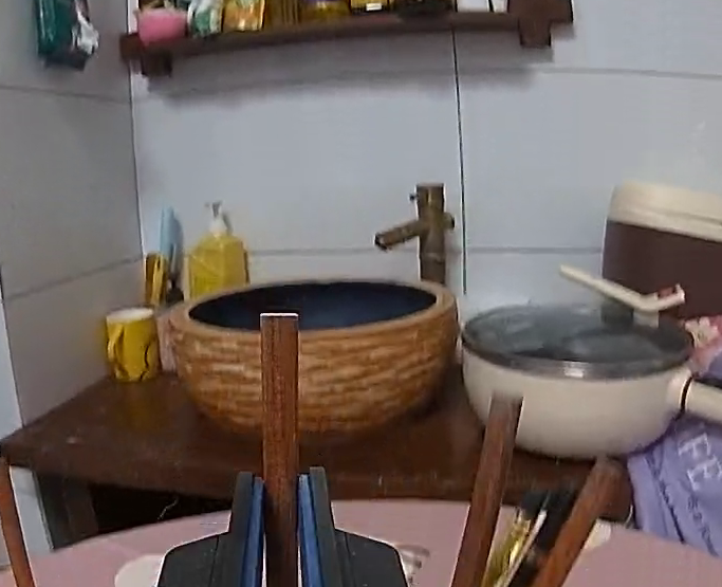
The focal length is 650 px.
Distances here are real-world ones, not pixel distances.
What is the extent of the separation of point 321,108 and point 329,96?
0.078 ft

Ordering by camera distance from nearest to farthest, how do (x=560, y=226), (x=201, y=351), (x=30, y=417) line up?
1. (x=201, y=351)
2. (x=30, y=417)
3. (x=560, y=226)

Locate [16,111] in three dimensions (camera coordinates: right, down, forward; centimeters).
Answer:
(-48.6, -26.8, 81.2)

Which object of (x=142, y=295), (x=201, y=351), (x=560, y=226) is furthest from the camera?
(x=142, y=295)

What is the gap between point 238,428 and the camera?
0.763 metres

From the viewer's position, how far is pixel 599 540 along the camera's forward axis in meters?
0.519

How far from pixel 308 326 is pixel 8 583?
0.602 meters

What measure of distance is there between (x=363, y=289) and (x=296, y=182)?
0.790ft

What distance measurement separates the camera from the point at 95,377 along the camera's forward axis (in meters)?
1.009

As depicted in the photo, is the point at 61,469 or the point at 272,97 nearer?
the point at 61,469

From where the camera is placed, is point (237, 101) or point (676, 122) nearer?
point (676, 122)

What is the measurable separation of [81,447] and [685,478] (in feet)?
2.360

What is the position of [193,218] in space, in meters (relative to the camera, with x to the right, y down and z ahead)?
(-0.301, -0.138, 1.148)

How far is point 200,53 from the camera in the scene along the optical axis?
3.498 ft

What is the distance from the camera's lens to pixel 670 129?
38.59 inches

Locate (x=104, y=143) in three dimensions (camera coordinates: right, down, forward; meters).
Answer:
(-0.438, -0.265, 1.042)

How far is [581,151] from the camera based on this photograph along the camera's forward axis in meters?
1.015

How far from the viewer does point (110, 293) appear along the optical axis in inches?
41.79

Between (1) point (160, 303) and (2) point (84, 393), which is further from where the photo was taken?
(1) point (160, 303)

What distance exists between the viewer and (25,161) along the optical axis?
84.1cm

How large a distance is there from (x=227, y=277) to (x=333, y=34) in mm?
447

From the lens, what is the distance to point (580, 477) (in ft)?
2.128

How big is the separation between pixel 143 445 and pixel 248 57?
688 millimetres
